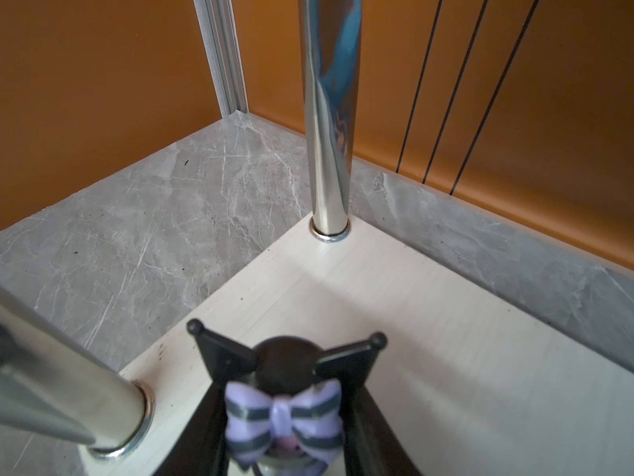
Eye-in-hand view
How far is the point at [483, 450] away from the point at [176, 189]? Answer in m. 0.360
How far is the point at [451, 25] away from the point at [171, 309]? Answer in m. 0.359
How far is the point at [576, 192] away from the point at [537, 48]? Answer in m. 0.130
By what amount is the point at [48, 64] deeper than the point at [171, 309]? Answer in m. 0.061
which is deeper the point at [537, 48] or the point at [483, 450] point at [537, 48]
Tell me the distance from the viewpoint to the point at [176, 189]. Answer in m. 0.333
